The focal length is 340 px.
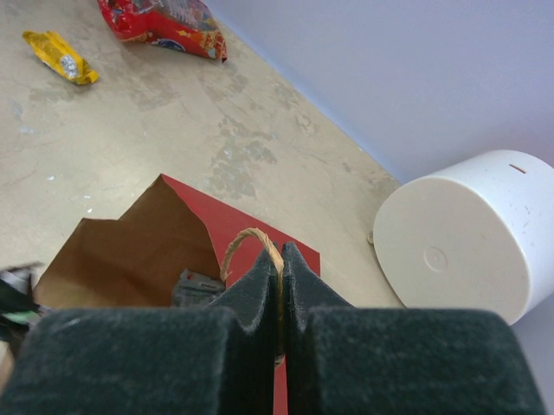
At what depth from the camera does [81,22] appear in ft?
1.97

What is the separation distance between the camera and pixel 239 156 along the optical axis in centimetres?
59.5

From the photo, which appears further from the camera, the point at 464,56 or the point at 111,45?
the point at 111,45

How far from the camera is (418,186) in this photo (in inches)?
18.15

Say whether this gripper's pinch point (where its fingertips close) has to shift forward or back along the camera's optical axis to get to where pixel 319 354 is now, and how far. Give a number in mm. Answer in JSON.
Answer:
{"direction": "back", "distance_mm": 116}

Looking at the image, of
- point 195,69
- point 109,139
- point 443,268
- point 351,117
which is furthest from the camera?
point 351,117

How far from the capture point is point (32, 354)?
32 mm

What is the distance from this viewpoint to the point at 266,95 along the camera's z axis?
2.240 feet

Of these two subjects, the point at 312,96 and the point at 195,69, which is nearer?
the point at 195,69

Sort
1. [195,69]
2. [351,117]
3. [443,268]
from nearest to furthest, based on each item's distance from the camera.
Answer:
[443,268], [195,69], [351,117]

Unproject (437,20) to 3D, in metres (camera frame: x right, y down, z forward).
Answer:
(0.239, -0.296, 0.518)

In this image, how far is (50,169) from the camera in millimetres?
474

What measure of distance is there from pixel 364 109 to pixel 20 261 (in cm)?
61.3

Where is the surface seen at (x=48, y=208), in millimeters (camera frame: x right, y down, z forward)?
(-314, -4, 451)

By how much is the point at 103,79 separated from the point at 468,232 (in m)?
0.61

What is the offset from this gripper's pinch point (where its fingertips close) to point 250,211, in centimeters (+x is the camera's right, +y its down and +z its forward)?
(-5.1, -1.7, 40.6)

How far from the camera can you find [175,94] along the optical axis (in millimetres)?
605

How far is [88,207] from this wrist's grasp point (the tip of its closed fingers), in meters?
0.42

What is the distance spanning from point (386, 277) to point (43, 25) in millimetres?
724

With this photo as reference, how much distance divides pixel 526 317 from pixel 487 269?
345mm

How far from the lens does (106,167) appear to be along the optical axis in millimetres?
504

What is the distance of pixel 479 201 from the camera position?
1.290 ft

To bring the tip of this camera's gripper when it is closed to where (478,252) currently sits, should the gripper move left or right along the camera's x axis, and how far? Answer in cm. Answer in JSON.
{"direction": "right", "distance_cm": 24.1}

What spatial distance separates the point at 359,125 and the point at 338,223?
0.23m

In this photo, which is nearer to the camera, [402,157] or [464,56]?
[464,56]

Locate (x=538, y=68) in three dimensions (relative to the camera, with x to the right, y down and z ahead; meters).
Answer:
(0.367, -0.205, 0.480)

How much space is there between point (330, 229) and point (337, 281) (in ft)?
0.30
